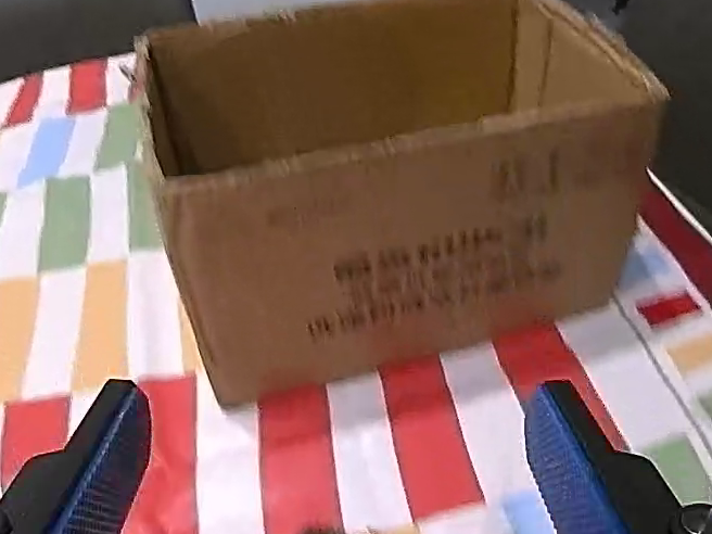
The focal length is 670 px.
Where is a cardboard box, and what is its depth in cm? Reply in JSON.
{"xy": [414, 173], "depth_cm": 26.3}
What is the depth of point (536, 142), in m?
0.270
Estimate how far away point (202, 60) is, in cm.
36.2
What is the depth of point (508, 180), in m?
0.280
